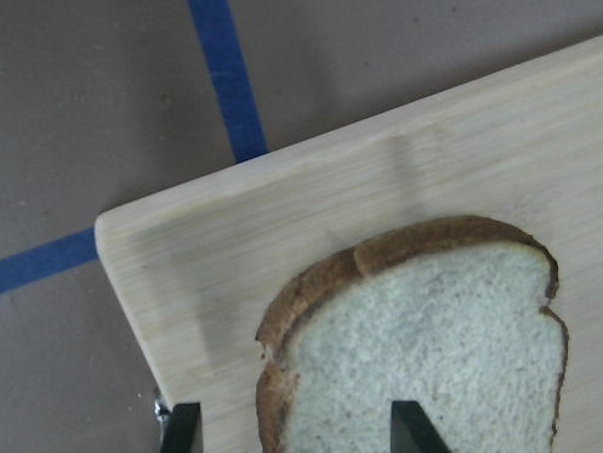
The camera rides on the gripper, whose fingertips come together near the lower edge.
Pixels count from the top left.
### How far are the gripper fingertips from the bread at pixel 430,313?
2.1 inches.

